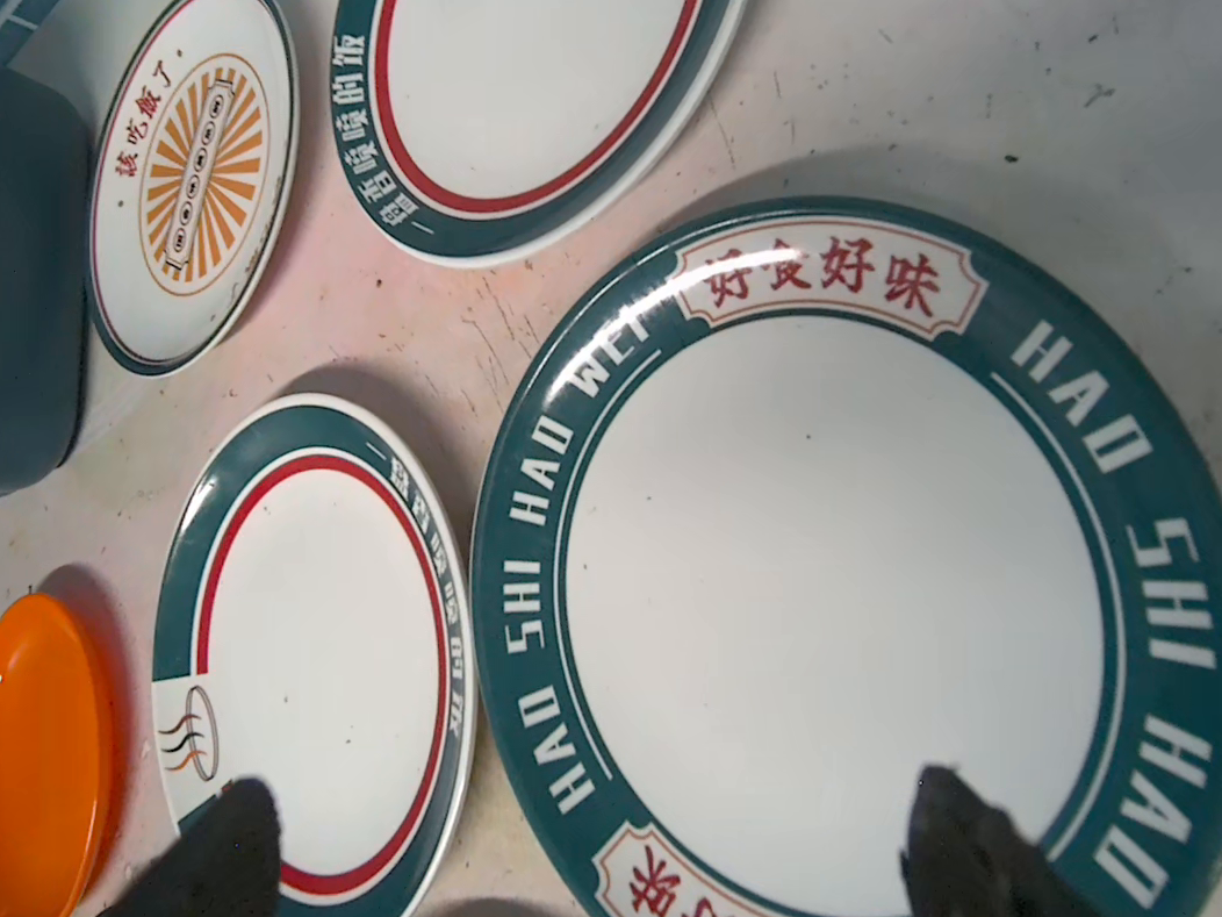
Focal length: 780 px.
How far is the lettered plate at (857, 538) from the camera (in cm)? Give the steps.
Real span ≈ 18.1 cm
Edges: (490, 712), (1221, 505)
Span in pixels = √((1221 − 490)² + (712 − 505)²) = 760 px
Depth = focal length × real span / span in pixels = 780 × 18.1 / 760 = 18.6 cm
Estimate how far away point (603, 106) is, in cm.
25.5
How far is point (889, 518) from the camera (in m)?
0.188
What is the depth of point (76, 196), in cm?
44.8
